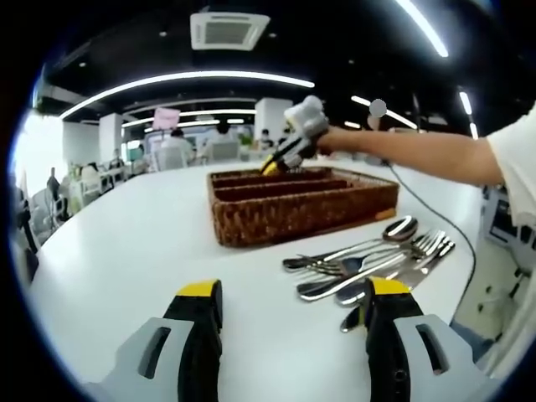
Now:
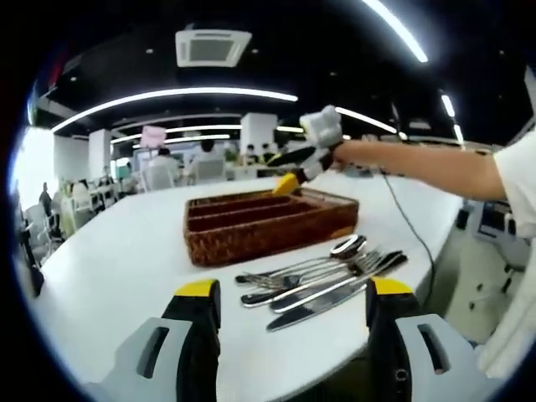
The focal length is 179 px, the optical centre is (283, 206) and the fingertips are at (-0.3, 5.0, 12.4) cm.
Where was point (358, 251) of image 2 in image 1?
[412, 234]
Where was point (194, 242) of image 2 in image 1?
[227, 216]
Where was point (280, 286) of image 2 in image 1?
[342, 271]
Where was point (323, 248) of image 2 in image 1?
[373, 229]
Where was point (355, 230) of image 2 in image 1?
[397, 213]
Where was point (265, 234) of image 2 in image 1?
[313, 209]
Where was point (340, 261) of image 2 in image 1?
[396, 244]
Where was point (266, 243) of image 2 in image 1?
[313, 220]
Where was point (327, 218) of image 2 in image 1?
[372, 197]
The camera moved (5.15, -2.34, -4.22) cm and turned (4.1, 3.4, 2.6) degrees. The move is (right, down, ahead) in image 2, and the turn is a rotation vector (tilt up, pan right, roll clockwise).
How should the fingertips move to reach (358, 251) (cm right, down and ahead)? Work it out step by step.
Same point in image 1: (412, 234)
Lens distortion: too large to triangulate
Depth by eye ≈ 24.1 cm
Right of the camera ≈ 11.0 cm
Down from the camera ≈ 6.6 cm
Offset = (right, down, depth) - fingertips = (11.0, 6.6, 24.1) - (-0.3, 5.0, 12.4) = (11.3, 1.6, 11.7) cm
Is that point where the fingertips would close? no
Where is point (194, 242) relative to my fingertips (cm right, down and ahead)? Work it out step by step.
Same point in image 1: (227, 216)
Lens distortion: too large to triangulate
Depth by eye ≈ 21.3 cm
Right of the camera ≈ -11.8 cm
Down from the camera ≈ 4.8 cm
Offset = (right, down, depth) - fingertips = (-11.8, 4.8, 21.3) - (-0.3, 5.0, 12.4) = (-11.5, -0.2, 8.9) cm
Is that point where the fingertips would close? no
